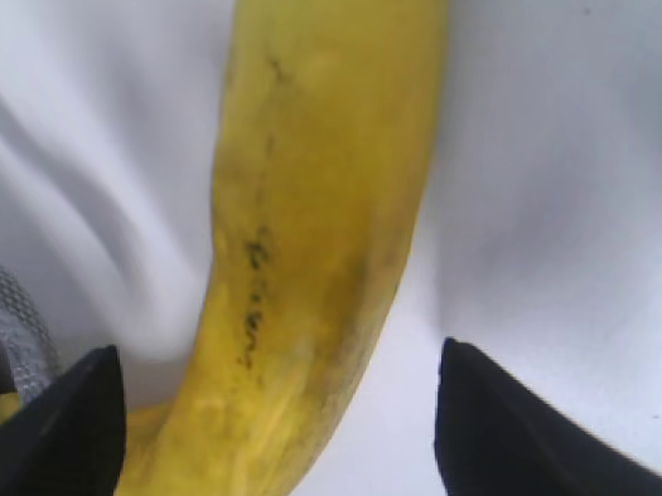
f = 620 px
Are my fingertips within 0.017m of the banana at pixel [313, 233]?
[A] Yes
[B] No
B
